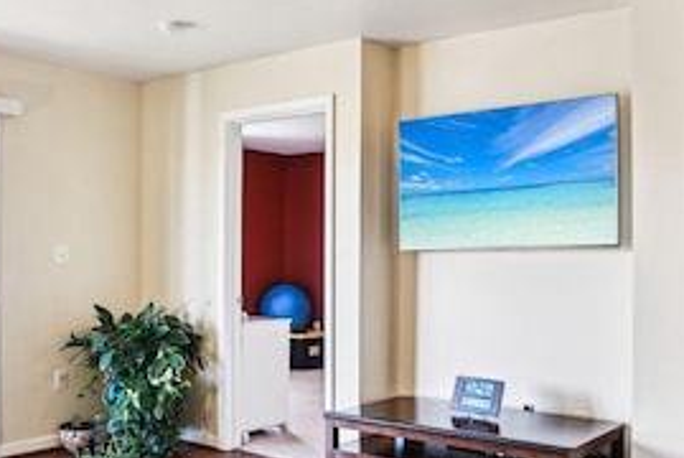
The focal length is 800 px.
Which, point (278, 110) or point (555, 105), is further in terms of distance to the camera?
point (278, 110)

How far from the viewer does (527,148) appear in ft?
12.7

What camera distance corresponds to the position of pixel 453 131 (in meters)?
4.14

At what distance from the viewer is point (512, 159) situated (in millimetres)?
3938

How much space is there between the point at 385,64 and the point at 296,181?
4974 mm

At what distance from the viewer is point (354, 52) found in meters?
4.45

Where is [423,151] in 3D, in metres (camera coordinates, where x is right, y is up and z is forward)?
(0.43, 0.40, 4.26)

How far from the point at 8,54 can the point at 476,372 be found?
3.29m

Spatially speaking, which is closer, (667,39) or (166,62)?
(667,39)

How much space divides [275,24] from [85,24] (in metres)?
0.98

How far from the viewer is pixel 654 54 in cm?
341

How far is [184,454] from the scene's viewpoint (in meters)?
4.94

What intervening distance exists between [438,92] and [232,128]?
1410 mm

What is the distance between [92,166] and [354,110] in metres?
1.98

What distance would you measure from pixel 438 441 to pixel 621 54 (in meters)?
1.98

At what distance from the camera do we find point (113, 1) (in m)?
3.87

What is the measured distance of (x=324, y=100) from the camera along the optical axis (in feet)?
15.0

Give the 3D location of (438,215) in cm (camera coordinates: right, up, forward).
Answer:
(51, 7, 419)

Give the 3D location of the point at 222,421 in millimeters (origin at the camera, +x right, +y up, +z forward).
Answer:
(-760, -1233, 5081)

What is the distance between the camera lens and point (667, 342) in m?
3.31

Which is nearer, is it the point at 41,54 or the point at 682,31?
the point at 682,31
